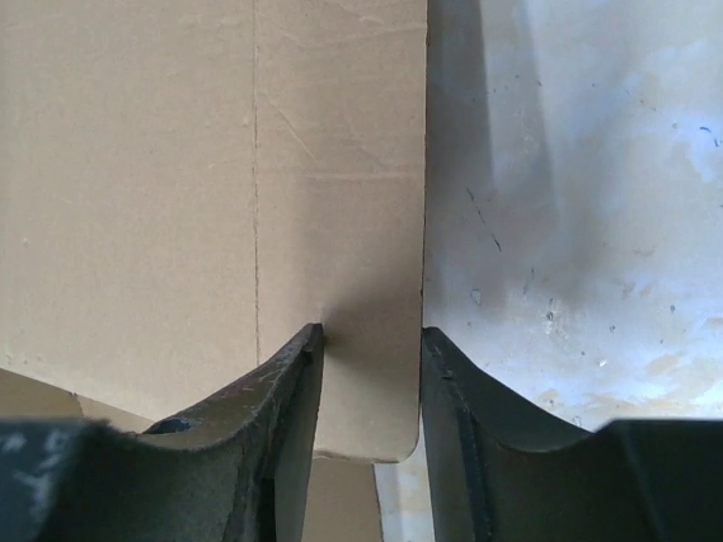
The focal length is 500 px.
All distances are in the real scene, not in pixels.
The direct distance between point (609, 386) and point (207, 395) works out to 5.6 inches.
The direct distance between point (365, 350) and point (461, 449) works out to 3.0 inches.
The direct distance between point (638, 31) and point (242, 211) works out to 5.0 inches.
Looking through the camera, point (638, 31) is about 4.9 inches away.
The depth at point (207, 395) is 7.3 inches.
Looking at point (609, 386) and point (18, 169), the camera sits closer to point (609, 386).
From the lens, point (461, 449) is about 3.0 inches away.
